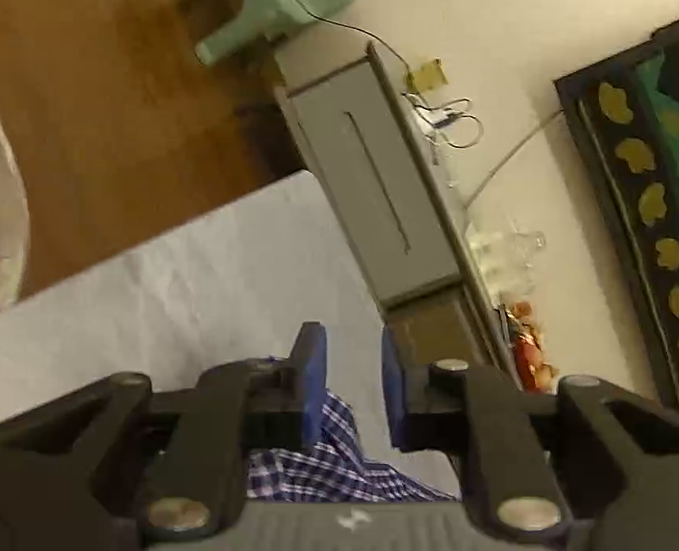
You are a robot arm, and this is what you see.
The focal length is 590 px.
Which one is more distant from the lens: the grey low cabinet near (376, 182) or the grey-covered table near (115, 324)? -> The grey low cabinet
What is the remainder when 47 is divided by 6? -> The remainder is 5.
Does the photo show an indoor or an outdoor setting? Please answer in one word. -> Indoor
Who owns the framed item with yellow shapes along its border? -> The photo cannot show that.
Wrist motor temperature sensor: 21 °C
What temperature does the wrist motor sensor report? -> 21 °C
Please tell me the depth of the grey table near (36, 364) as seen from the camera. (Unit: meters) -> 0.22 metres
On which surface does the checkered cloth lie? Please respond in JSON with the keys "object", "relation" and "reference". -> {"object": "checkered cloth", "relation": "on", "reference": "pale grey surface"}
